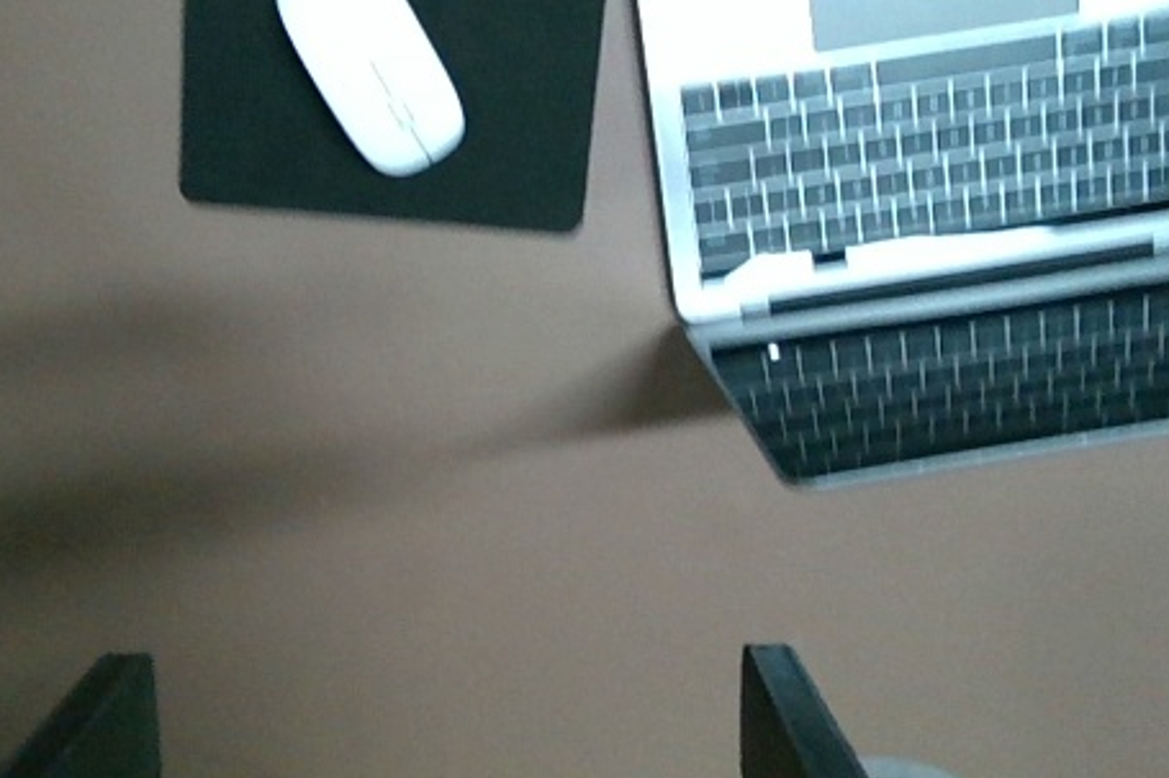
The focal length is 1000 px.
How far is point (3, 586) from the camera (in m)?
0.55
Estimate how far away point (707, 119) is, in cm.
49.6
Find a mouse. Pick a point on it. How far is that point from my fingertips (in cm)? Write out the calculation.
Where the fingertips would meet: pixel (454, 672), depth ≈ 16.4 cm
Mouse: pixel (373, 52), depth ≈ 47.4 cm
Ahead = object depth - fingertip depth = 47.4 - 16.4 = 31.0 cm
Right of the fingertips ≈ -5.8 cm
Down from the fingertips ≈ -17.8 cm
Straight-line distance = √(ahead² + right² + down²) = √(31.0² + (-5.8)² + (-17.8)²) = 36.2 cm
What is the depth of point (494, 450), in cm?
53.9
